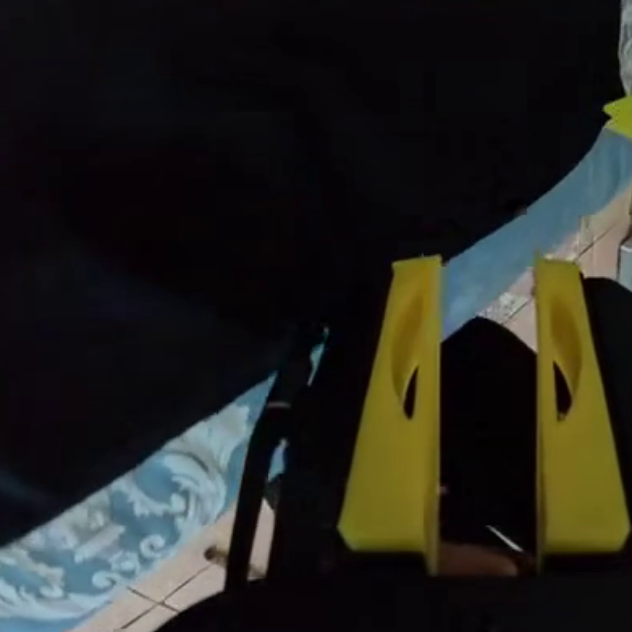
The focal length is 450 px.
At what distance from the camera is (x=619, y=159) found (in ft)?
1.371

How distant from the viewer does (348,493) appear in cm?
7.3

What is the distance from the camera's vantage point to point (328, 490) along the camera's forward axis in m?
0.074

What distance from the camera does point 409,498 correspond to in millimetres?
70

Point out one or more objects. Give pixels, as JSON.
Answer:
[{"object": "black shorts", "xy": [134, 168]}]

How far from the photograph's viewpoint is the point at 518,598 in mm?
47

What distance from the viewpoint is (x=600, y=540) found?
2.12 inches

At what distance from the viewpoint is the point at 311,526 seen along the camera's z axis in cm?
7.0

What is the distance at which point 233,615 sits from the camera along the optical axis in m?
0.057
